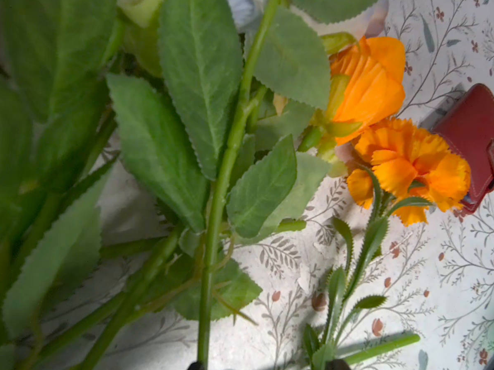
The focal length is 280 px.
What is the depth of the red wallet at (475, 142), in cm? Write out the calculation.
Physical size ≈ 8.2 cm
Opposite edges: (460, 98), (492, 189)
Size in the image = √((492 - 460)² + (189 - 98)²) = 96 px
Depth = focal length · physical size / size in the image = 280 · 8.2 / 96 = 23.9 cm
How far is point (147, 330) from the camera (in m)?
0.133
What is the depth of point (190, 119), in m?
0.087
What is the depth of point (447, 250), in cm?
24.8
